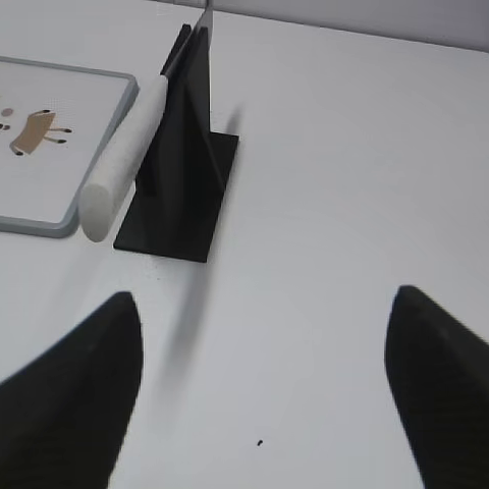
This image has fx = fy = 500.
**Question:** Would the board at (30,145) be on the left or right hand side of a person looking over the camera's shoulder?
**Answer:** left

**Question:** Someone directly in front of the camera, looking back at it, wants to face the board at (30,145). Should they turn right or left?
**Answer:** right

